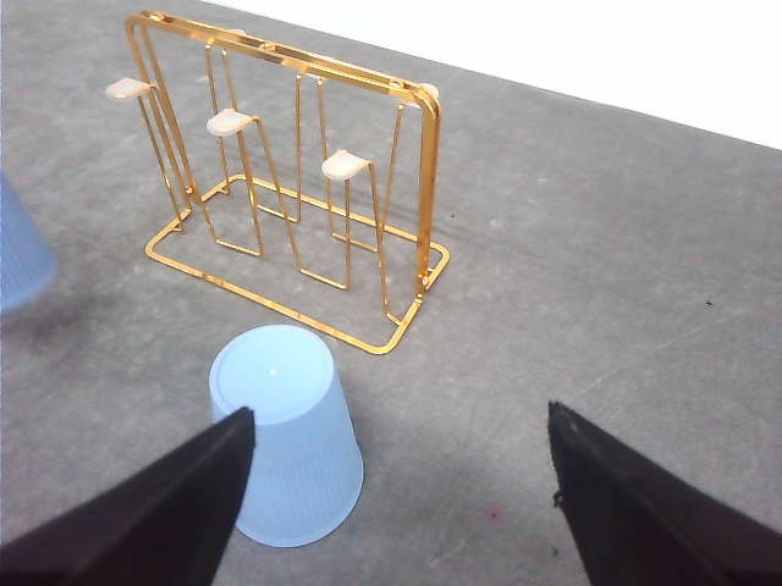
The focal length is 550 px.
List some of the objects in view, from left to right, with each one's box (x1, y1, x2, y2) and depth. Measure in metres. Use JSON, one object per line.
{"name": "light blue plastic cup", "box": [0, 171, 56, 313], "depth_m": 0.353}
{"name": "gold metal cup rack", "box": [106, 11, 450, 354], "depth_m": 0.513}
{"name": "light blue plastic cup", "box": [209, 325, 363, 547], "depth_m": 0.273}

